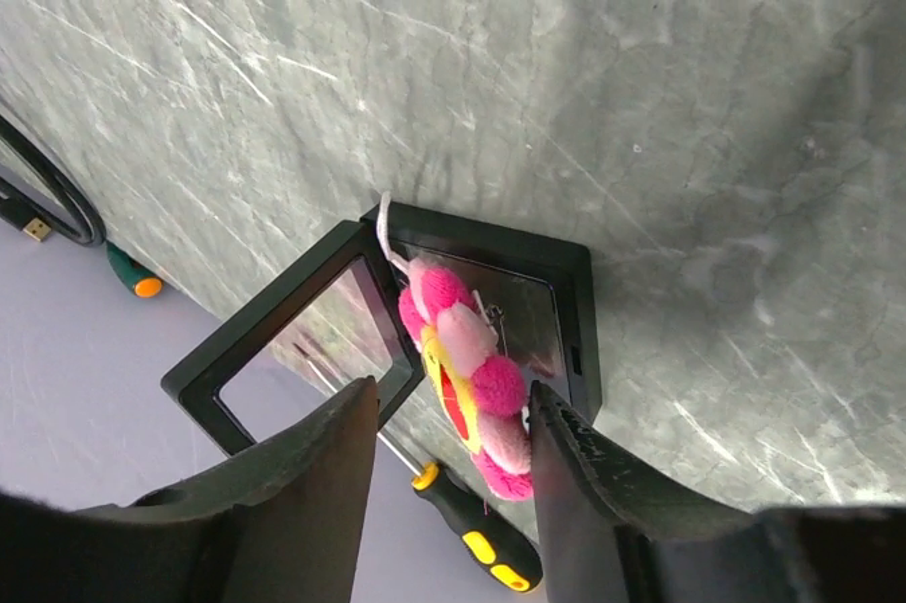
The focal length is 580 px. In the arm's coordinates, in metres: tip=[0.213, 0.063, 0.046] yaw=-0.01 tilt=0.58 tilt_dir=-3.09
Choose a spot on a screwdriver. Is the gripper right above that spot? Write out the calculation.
Screwdriver: pixel (500, 547)
Where the gripper would land: (465, 378)
Offset right in the picture ≈ 0.006 m
Offset up in the picture ≈ -0.202 m
Picture right, in the arm's axes = (cos(yaw), sin(yaw)) = (cos(-0.01), sin(-0.01)) = (1.000, -0.010)
Picture up, in the arm's axes = (-sin(yaw), cos(yaw)) = (0.010, 1.000)
Move = offset right × picture right + offset up × picture up = 0.006 × (1.000, -0.010) + (-0.202) × (0.010, 1.000) = (0.004, -0.202) m
Target = tip + move = (0.213, 0.063) + (0.004, -0.202) = (0.217, -0.139) m
Length of the move = √(0.004² + (-0.202)²) = 0.202 m
Lined up (within 0.02 m)? 0.202 ≥ 0.02, so no
